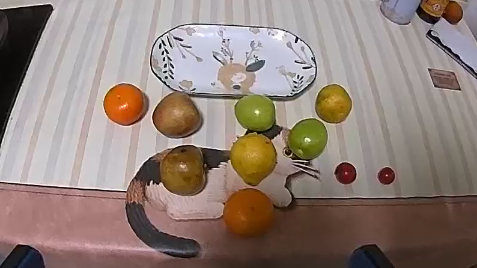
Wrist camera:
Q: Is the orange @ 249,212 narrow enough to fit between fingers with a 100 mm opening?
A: yep
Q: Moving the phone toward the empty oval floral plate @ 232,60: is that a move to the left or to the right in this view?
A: left
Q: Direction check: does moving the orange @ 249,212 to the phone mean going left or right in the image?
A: right
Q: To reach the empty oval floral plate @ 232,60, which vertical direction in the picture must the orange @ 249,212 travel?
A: up
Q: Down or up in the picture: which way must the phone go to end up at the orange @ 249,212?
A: down
